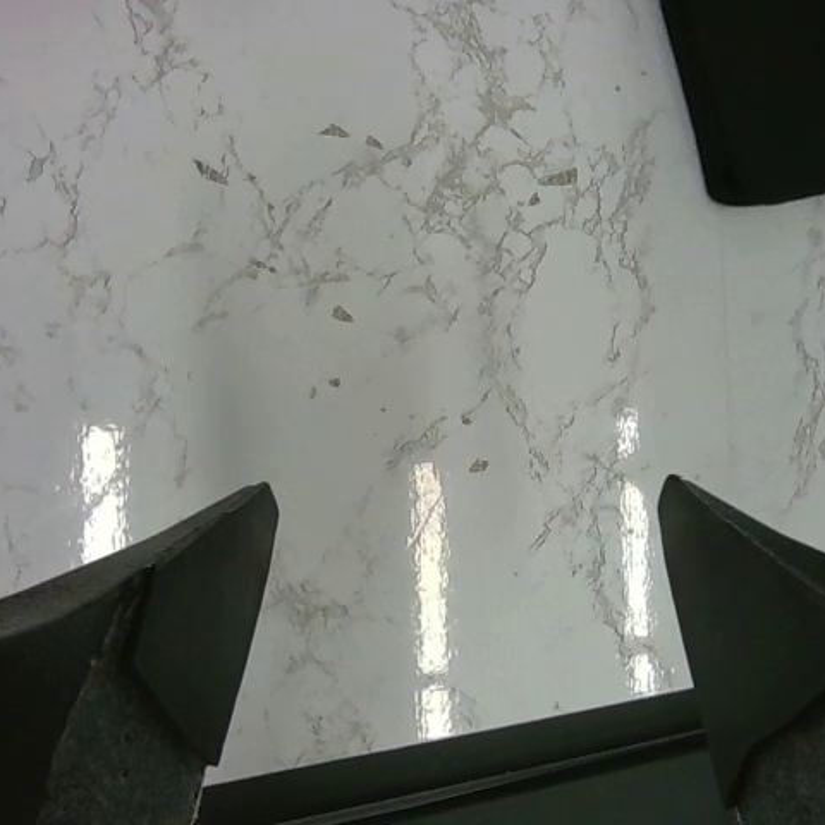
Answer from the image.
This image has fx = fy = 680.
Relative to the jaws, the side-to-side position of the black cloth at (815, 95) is 21.6 centimetres right.
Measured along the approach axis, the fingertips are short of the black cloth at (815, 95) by 33.6 centimetres.
